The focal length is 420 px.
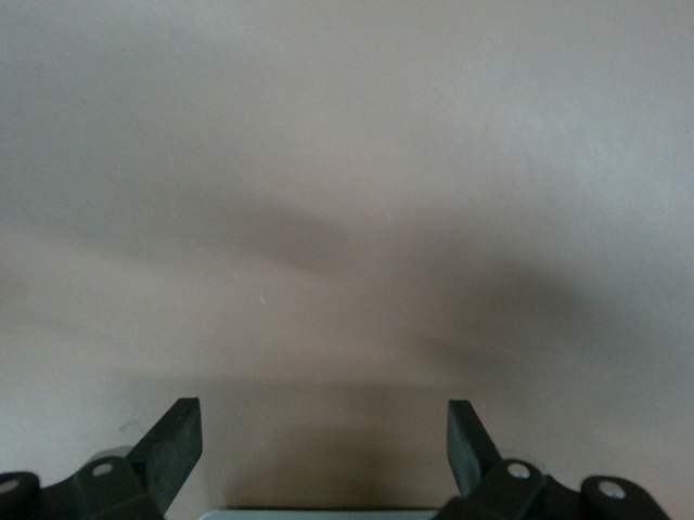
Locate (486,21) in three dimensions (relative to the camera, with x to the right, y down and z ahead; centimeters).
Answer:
(7.9, -14.1, 24.1)

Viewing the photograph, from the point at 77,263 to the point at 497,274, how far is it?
303 millimetres

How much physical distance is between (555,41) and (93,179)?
30.4cm

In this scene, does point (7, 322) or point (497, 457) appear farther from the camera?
point (7, 322)

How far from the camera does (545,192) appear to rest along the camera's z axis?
275mm

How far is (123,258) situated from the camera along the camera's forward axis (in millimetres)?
301

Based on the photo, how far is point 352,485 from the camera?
0.374 metres

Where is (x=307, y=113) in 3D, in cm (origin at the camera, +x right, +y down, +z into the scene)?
(-2.7, -9.5, 26.2)

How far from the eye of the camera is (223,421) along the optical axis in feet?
1.153

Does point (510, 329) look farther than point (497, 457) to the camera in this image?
Yes

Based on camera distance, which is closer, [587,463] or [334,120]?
[334,120]

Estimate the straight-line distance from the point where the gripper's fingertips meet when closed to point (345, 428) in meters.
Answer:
0.201

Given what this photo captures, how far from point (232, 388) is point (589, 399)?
0.286m

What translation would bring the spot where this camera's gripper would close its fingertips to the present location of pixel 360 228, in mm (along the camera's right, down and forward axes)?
(17, -87, 123)

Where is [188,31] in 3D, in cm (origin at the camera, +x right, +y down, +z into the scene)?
(-9.6, -13.8, 24.7)

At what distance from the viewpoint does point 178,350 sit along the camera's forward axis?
1.074ft

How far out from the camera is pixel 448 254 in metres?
0.292

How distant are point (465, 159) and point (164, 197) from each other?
0.202m

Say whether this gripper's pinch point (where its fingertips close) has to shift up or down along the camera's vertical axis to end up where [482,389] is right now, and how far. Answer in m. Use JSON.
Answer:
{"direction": "down", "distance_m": 0.037}

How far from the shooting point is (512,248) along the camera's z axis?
290mm

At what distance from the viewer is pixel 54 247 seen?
0.982 feet

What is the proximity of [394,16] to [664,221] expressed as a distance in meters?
0.221

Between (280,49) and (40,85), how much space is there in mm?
153

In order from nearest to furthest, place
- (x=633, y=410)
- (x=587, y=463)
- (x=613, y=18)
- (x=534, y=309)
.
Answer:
(x=613, y=18)
(x=534, y=309)
(x=633, y=410)
(x=587, y=463)

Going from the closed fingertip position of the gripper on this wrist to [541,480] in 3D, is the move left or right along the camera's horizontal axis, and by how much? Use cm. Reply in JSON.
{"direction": "right", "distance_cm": 5.7}

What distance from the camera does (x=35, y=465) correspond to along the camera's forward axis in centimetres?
37.5

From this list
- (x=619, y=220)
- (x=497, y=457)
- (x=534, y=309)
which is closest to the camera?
(x=497, y=457)
